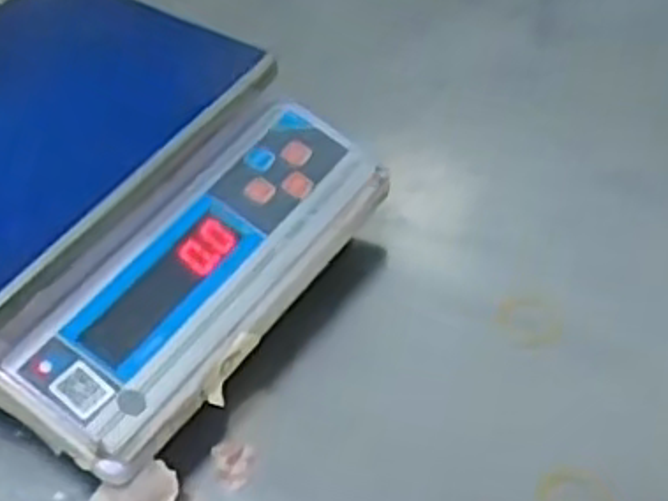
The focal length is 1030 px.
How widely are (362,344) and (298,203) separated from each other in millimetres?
168

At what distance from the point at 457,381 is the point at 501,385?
1.50 inches

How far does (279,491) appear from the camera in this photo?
32.56 inches

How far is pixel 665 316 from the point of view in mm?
818

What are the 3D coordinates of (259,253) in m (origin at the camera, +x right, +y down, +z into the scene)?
(-0.047, 0.002, 0.654)

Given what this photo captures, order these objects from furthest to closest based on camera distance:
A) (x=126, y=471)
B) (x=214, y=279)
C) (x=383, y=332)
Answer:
1. (x=383, y=332)
2. (x=214, y=279)
3. (x=126, y=471)

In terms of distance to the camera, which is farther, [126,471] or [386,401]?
[386,401]

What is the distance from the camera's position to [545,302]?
2.674 ft

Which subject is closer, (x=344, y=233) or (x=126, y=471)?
(x=126, y=471)

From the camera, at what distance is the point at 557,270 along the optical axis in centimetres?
80.2

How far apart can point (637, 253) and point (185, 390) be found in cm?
38.4

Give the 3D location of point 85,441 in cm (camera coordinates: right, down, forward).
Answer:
(-13.5, 10.4, 55.8)

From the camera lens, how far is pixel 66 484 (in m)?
0.609

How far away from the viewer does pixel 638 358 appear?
84.0 cm

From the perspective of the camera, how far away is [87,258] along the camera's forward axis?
1.982 feet

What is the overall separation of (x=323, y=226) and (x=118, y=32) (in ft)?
0.608

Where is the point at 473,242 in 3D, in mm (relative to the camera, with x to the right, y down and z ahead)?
(105, -6, 778)

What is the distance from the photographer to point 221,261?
2.114 ft

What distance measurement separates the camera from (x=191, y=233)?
2.134 feet

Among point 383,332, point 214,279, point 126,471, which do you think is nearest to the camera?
point 126,471

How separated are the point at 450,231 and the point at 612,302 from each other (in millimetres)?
150

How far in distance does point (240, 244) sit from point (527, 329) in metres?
0.284

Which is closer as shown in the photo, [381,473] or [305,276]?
[305,276]
